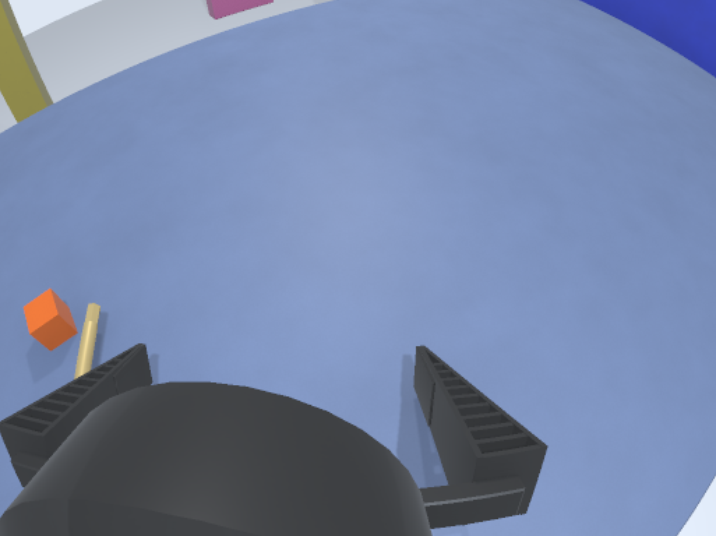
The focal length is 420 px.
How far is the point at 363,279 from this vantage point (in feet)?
0.62

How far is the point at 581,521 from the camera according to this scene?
0.410ft

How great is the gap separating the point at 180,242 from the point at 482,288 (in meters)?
0.15

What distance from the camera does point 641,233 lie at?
0.671 feet

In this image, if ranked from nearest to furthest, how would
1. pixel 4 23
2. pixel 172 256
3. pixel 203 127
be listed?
1. pixel 172 256
2. pixel 203 127
3. pixel 4 23

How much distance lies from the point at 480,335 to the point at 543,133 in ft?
0.53

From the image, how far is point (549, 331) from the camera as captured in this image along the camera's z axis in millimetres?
173

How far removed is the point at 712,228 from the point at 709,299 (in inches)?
2.51

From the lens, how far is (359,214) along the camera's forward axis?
21.4cm

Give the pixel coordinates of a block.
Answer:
(49,320)

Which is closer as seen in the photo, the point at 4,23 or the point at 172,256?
the point at 172,256

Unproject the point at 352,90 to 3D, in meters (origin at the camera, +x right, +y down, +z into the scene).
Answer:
(-0.003, -0.129, 0.284)

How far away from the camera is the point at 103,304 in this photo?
0.18m

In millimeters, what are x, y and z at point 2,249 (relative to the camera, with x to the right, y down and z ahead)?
(-230, -7, 201)

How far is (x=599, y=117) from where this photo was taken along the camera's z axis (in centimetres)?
27.0

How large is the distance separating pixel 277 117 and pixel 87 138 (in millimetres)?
154

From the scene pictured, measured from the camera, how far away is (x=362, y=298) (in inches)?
7.29
